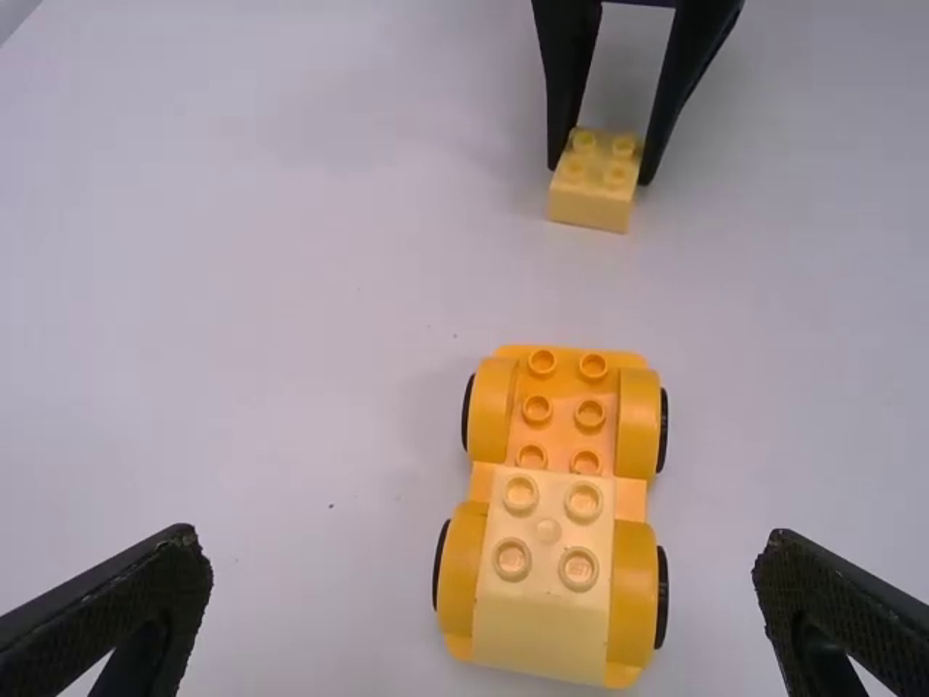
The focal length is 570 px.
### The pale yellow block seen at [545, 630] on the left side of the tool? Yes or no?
no

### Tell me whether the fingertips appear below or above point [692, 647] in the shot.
above

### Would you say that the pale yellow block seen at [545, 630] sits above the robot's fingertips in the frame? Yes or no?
no

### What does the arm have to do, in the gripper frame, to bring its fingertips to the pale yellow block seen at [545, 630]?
right by 0.016 metres / down by 0.044 metres / forward by 0.021 metres

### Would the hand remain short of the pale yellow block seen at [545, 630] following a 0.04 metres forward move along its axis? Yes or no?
no

